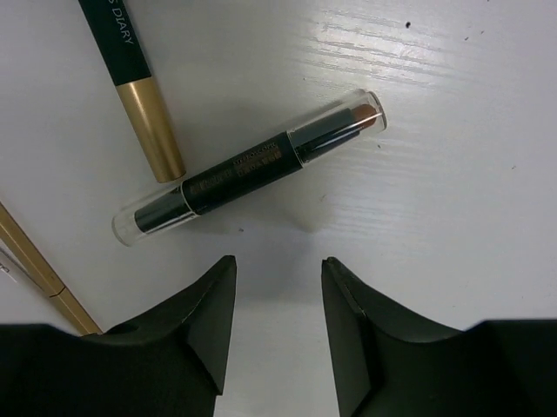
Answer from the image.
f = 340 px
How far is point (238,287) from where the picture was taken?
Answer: 178 millimetres
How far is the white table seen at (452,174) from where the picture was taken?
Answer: 154 millimetres
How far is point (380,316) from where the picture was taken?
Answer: 81 millimetres
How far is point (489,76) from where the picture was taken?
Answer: 135 millimetres
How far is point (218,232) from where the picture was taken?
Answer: 163 millimetres
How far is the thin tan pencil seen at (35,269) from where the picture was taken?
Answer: 165 millimetres
